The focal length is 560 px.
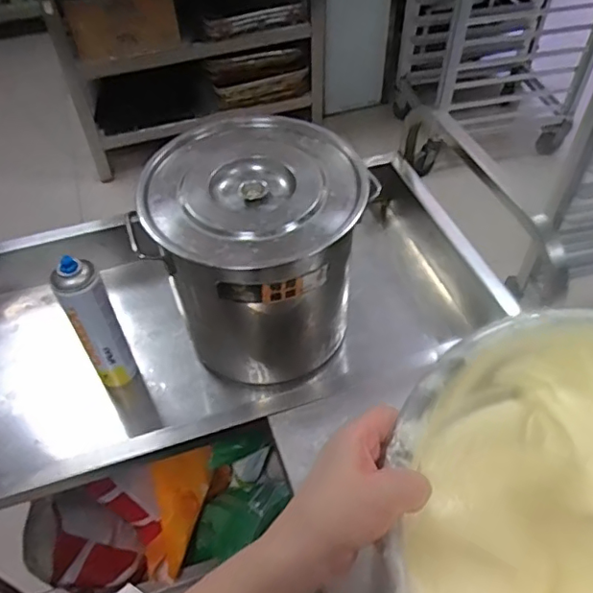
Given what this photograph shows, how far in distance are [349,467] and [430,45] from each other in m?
2.548

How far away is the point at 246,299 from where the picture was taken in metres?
0.743

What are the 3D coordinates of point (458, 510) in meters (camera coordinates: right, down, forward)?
(0.147, 0.195, 0.517)

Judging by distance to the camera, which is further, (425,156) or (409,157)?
(425,156)

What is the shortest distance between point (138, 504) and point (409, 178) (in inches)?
33.57

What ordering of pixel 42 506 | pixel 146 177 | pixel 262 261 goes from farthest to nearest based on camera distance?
1. pixel 42 506
2. pixel 146 177
3. pixel 262 261

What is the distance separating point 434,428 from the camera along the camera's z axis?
0.538 m

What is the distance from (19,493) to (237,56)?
78.63 inches

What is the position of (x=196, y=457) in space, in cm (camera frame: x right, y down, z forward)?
(-20.5, 32.8, 115.3)

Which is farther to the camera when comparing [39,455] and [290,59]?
[290,59]

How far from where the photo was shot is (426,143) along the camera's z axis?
234.7 centimetres

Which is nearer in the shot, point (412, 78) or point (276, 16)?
point (276, 16)

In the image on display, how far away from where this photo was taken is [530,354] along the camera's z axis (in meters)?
0.492

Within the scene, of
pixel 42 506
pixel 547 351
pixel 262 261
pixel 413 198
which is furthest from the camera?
pixel 413 198

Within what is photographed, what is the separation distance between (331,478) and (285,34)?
2.306m

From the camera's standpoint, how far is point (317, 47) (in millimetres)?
2385

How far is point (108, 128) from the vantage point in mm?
2340

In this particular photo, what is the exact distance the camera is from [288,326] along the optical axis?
2.863 feet

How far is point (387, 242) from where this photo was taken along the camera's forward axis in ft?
3.838

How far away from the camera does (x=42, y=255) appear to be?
101.8 cm

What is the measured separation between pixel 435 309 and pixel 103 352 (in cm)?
62.4

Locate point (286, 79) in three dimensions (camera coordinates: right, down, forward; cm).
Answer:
(-4.4, -94.4, 243.6)

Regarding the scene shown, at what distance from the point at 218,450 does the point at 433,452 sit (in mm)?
737
